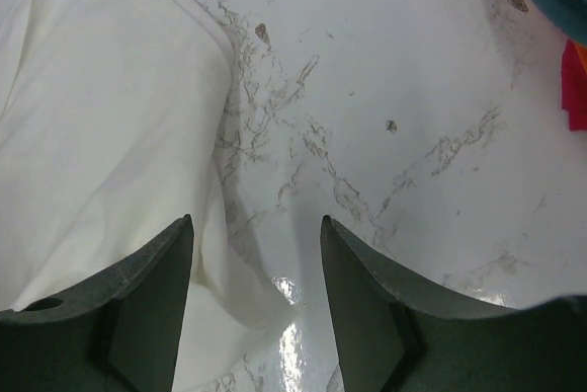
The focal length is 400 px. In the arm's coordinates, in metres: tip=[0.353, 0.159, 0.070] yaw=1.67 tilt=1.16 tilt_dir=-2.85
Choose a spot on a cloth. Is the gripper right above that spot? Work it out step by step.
Cloth: at (77, 136)
Spot straight below the gripper: (302, 240)
Offset right in the picture ≈ -0.159 m
Offset up in the picture ≈ 0.078 m
Picture right, in the arm's axes = (cos(yaw), sin(yaw)) = (cos(1.67), sin(1.67)) = (-0.099, 0.995)
Picture up, in the arm's axes = (-sin(yaw), cos(yaw)) = (-0.995, -0.099)
Move = offset right × picture right + offset up × picture up = -0.159 × (-0.099, 0.995) + 0.078 × (-0.995, -0.099) = (-0.062, -0.166) m
New position = tip + move = (0.353, 0.159) + (-0.062, -0.166) = (0.291, -0.007) m
Length of the move = √((-0.062)² + (-0.166)²) = 0.177 m
Lined up (within 0.02 m)? 0.177 ≥ 0.02, so no
